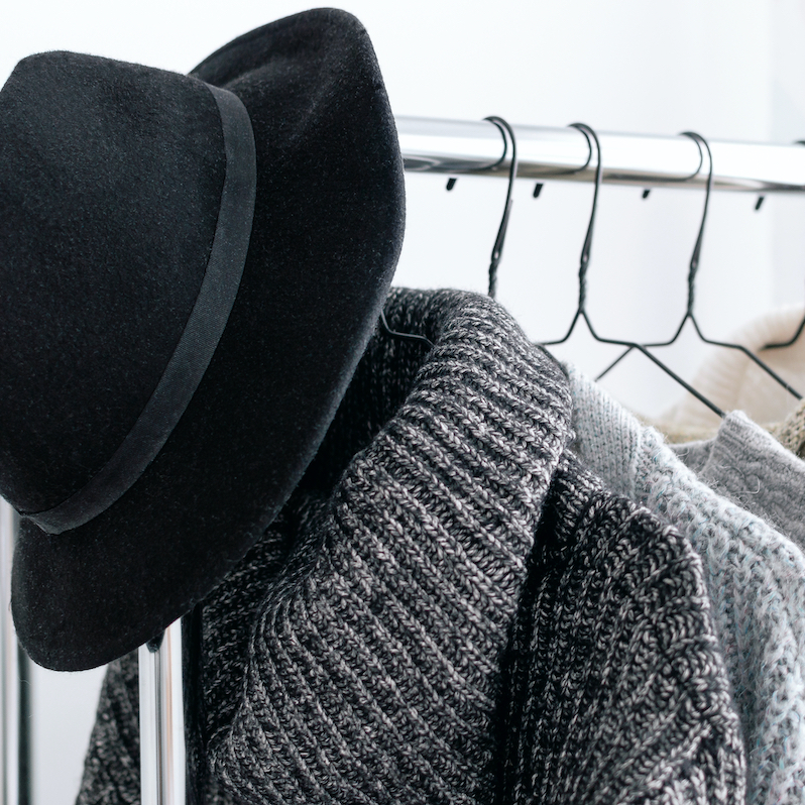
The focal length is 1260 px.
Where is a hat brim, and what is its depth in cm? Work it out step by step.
Pixel: (253, 353)
Edge pixels: (98, 664), (369, 43)
Size in the image = sqrt((369 - 98)^2 + (664 - 43)^2) = 678 px
True size ≈ 28.0 cm
Distance from the camera = focal length * true size / size in the image = 1260 * 28.0 / 678 = 52.0 cm
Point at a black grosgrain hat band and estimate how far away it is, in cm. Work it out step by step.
Pixel: (190, 338)
Edge pixels: (85, 523), (248, 113)
Size in the image = sqrt((248 - 85)^2 + (523 - 113)^2) = 441 px
True size ≈ 18.3 cm
Distance from the camera = focal length * true size / size in the image = 1260 * 18.3 / 441 = 52.3 cm
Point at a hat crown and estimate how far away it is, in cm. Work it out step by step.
Pixel: (72, 266)
Edge pixels: (6, 495), (133, 67)
Size in the image = sqrt((133 - 6)^2 + (495 - 67)^2) = 446 px
True size ≈ 17.9 cm
Distance from the camera = focal length * true size / size in the image = 1260 * 17.9 / 446 = 50.6 cm
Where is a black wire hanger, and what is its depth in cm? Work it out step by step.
Pixel: (586, 266)
Edge pixels: (571, 123), (716, 414)
Size in the image = sqrt((716 - 571)^2 + (414 - 123)^2) = 325 px
True size ≈ 17.7 cm
Distance from the camera = focal length * true size / size in the image = 1260 * 17.7 / 325 = 68.6 cm
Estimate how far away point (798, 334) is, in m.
0.827
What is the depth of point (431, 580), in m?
0.516
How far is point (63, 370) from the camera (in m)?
0.502
